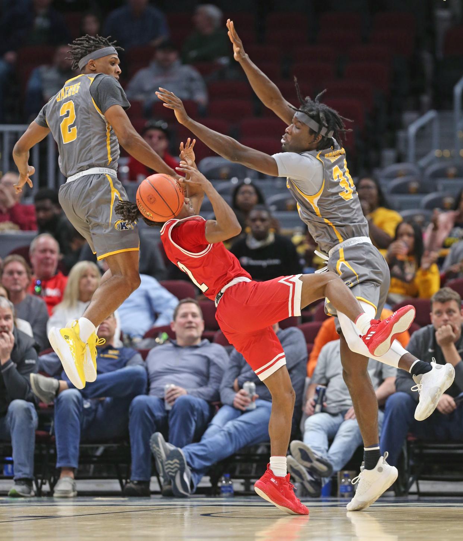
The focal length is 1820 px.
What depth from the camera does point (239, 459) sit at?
549 inches

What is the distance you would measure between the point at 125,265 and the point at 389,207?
9920mm

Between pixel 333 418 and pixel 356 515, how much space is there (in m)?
4.45

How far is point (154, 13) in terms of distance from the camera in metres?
29.1

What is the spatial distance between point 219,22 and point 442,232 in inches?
437

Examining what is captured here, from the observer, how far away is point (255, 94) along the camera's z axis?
2736 centimetres

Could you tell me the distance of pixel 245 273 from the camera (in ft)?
35.0

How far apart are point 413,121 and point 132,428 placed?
15.4 m

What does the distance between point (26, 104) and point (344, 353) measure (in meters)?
16.3

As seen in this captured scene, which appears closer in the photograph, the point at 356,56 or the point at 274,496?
the point at 274,496

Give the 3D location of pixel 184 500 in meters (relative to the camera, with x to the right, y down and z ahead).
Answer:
(-0.32, 1.55, 12.23)

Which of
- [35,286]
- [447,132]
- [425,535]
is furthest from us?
[447,132]

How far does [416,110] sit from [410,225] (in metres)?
12.1

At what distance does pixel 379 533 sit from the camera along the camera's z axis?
7738 mm

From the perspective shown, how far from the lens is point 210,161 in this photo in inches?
928

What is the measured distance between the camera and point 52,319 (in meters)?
16.1

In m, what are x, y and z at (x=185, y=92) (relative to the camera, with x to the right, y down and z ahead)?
(-0.66, -2.52, 25.72)

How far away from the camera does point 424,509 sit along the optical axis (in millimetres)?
10180

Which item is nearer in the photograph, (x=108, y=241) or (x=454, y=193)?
(x=108, y=241)

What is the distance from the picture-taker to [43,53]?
28.6 metres

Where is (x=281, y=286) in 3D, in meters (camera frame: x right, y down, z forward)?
(0.28, 0.09, 10.08)

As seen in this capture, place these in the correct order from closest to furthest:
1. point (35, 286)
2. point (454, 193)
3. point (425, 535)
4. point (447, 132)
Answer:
1. point (425, 535)
2. point (35, 286)
3. point (454, 193)
4. point (447, 132)

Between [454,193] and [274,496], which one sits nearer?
[274,496]
